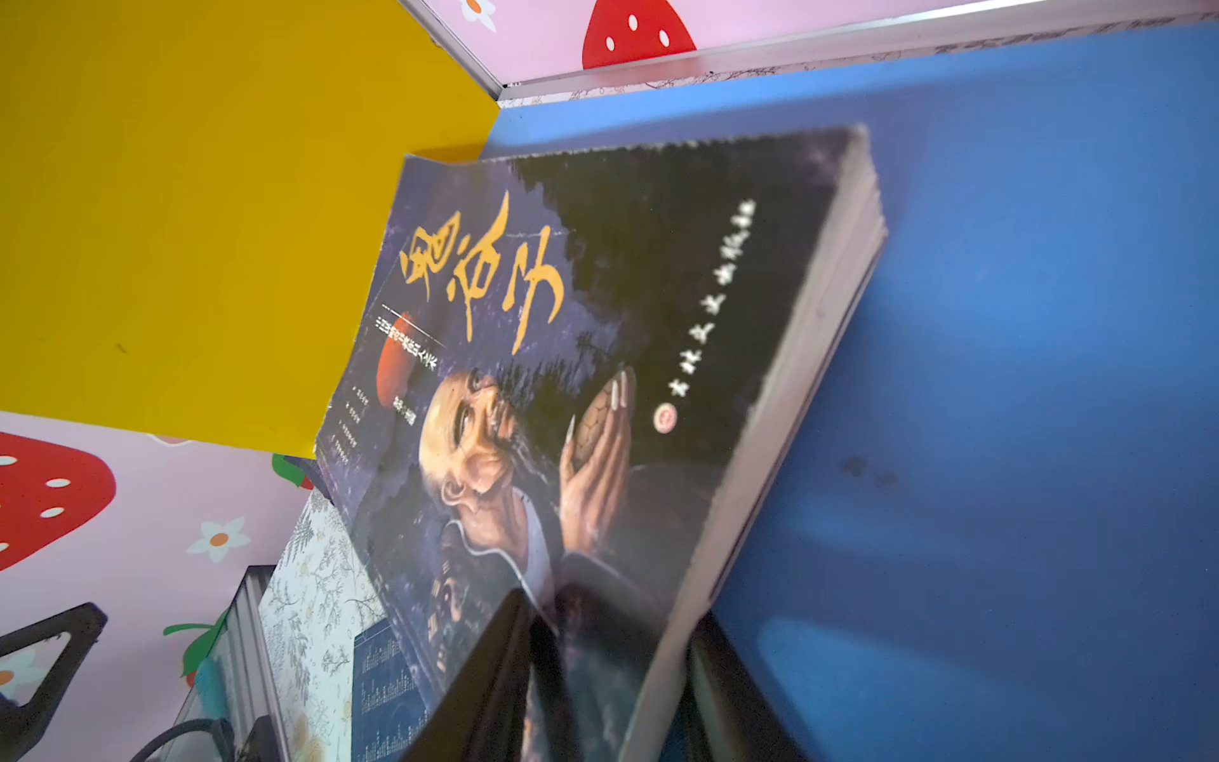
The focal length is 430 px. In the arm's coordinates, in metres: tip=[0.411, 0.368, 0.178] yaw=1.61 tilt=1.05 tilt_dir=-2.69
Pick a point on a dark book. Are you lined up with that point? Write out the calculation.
Dark book: pixel (607, 315)
Going straight down, the gripper lands at: (598, 616)
Gap right in the image ~ 0.015 m
Gap up in the image ~ 0.057 m
Image right, in the arm's axes = (cos(yaw), sin(yaw)) = (cos(1.61), sin(1.61)) = (-0.039, 0.999)
Image up, in the arm's axes = (-sin(yaw), cos(yaw)) = (-0.999, -0.039)
Move = gap right * image right + gap up * image up = 0.015 * (-0.039, 0.999) + 0.057 * (-0.999, -0.039) = (-0.058, 0.013) m
Goal = tip + move = (0.411, 0.368) + (-0.058, 0.013) = (0.353, 0.381) m
Distance to move = sqrt((-0.058)**2 + 0.013**2) = 0.059 m
Lined up (within 0.02 m)? 0.059 >= 0.02, so no
